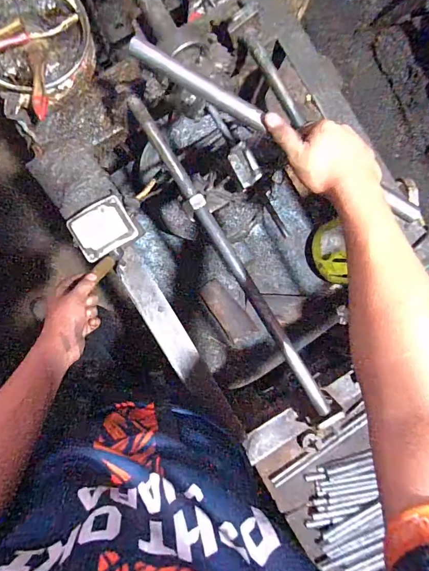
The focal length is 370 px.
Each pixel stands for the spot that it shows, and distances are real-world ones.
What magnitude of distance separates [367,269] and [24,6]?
2.061 ft

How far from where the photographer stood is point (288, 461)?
2.407ft

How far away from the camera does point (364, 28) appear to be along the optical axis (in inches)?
52.91

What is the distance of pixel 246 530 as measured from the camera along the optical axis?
0.945 ft

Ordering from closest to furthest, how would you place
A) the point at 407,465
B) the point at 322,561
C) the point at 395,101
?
the point at 407,465 → the point at 322,561 → the point at 395,101

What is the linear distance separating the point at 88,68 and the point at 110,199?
22.0cm

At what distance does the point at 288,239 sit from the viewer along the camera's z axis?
1029 mm

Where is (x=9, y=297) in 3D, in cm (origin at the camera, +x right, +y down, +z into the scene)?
(-75.5, 3.9, 131.7)

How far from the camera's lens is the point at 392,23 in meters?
1.269

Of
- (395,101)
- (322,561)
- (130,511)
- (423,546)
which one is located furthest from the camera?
(395,101)

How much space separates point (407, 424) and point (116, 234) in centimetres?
42.4

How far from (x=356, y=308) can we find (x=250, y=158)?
255 mm

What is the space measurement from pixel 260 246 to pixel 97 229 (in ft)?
1.901

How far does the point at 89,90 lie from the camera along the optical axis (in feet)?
1.923

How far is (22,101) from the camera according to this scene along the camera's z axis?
1.722 feet

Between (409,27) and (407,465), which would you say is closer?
(407,465)

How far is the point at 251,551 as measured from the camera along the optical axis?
0.280m

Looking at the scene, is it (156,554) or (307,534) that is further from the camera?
(307,534)

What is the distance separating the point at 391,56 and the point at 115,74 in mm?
1196

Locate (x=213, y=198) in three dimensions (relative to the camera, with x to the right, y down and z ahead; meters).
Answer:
(-0.002, -0.136, 0.555)

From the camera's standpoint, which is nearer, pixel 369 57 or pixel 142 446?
pixel 142 446

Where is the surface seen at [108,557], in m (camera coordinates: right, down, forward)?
(-0.069, 0.174, 0.242)

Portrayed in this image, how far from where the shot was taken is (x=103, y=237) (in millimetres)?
530
